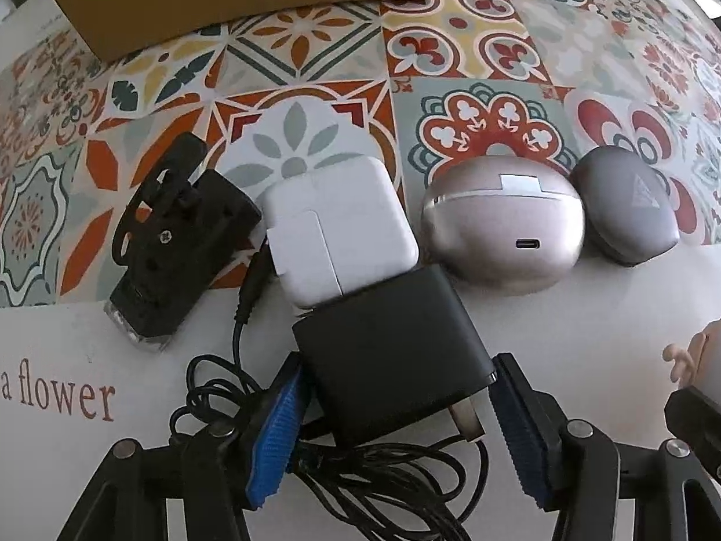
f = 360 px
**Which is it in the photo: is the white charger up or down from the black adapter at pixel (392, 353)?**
up

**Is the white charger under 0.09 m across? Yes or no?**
Yes

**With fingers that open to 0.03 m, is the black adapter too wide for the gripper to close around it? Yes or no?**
Yes

